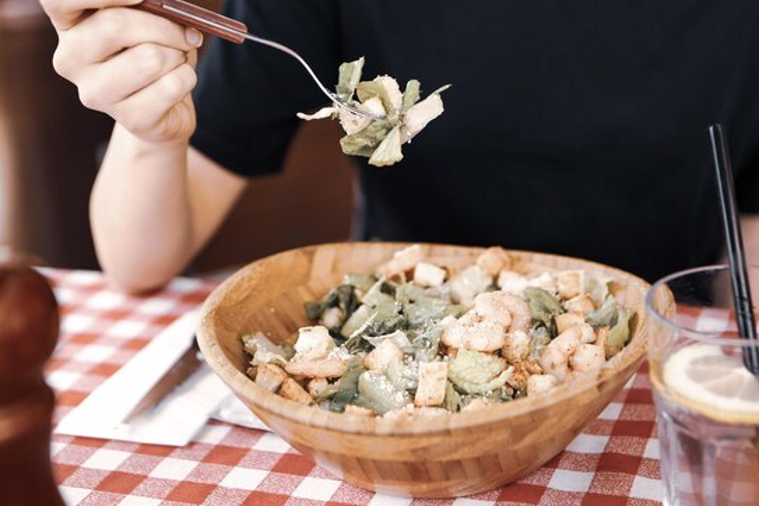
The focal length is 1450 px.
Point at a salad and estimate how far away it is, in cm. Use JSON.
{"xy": [443, 337], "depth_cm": 77.3}
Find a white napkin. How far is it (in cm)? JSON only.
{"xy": [139, 385], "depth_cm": 86.8}
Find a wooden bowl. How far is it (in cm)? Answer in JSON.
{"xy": [407, 441], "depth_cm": 67.5}
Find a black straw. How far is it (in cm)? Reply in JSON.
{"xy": [734, 250], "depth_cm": 69.5}
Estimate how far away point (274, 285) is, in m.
0.86
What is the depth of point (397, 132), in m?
0.81
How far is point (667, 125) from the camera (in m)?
1.14
